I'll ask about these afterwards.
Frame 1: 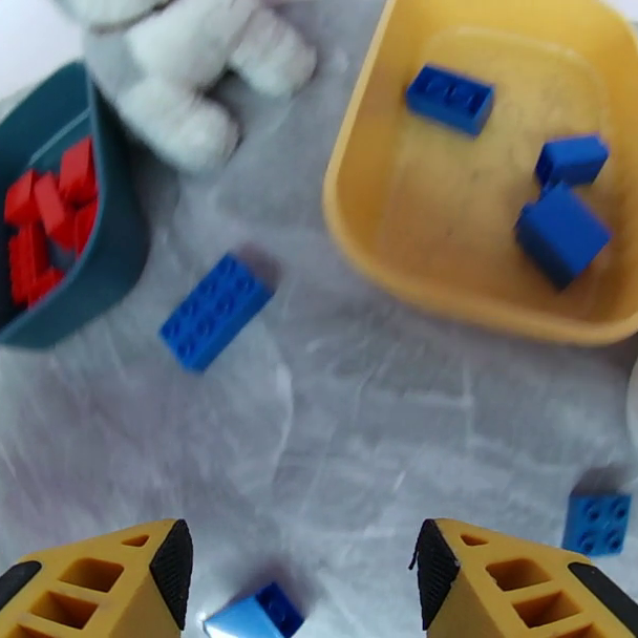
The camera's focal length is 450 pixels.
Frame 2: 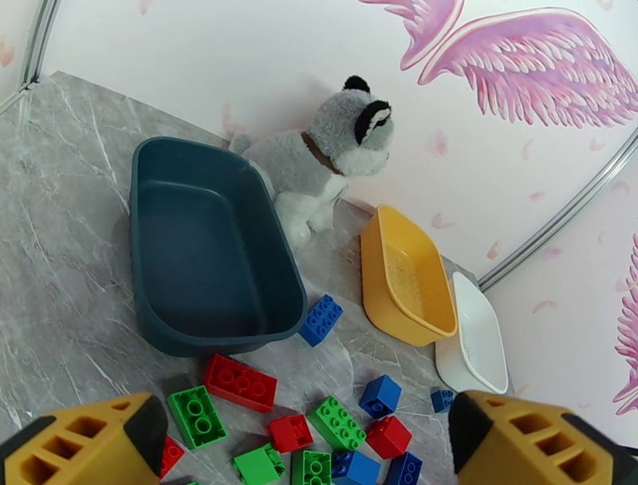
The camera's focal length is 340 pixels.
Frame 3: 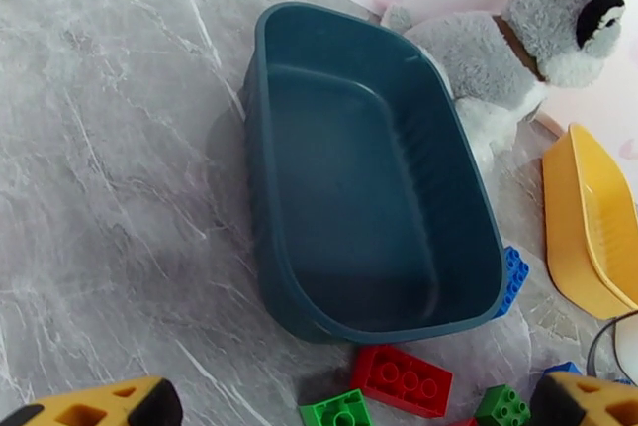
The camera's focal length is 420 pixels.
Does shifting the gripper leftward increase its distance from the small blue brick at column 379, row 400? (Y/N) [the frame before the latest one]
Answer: Y.
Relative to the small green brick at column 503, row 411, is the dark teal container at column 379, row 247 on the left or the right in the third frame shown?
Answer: left
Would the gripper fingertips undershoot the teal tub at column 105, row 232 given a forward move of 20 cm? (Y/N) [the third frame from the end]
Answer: N.
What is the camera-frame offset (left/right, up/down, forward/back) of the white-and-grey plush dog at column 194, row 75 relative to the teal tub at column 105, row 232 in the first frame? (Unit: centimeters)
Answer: right by 4.6, up by 10.3, forward by 0.6
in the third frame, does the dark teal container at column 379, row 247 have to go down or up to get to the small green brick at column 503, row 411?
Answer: down
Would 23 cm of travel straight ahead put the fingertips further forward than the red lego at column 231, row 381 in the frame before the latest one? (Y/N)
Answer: Y.
